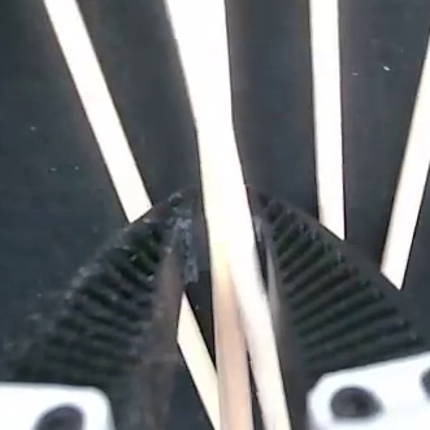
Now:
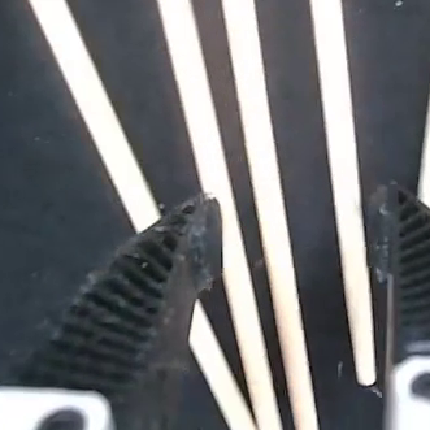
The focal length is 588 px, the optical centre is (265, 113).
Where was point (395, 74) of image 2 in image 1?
[374, 129]
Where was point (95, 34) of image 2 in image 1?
[112, 79]
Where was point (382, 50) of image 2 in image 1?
[364, 107]
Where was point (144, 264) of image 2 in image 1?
on the gripper
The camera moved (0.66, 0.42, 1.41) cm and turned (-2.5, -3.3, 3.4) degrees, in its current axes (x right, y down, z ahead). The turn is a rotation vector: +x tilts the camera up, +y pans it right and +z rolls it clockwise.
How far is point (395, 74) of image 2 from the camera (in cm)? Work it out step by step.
In image 1: (374, 129)
Lens distortion: small
Corrected for the turn = (374, 129) rotated by (2.5, 3.3, -3.4) degrees = (409, 96)
Shift in y = 96 - 74 = 22 px
Pixels from centre = 96 - 113 = -17 px
Depth = (focal length * move down - pixels from centre * move ahead) / shift = (588 * 0.42 - (-17) * 1.41) / 22 = (246.96 - (-23.97)) / 22 = 270.93 / 22 = 12.3 cm
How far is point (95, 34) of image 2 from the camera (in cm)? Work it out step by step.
In image 1: (112, 79)
Lens distortion: small
Corrected for the turn = (112, 79) rotated by (2.5, 3.3, -3.4) degrees = (145, 62)
Shift in x = 145 - 95 = 50 px
Pixels from centre = 145 - 265 = -120 px
Depth = (focal length * move right - pixels from centre * move ahead) / shift = (588 * 0.66 - (-120) * 1.41) / 50 = (388.08 - (-169.2)) / 50 = 557.28 / 50 = 11.1 cm
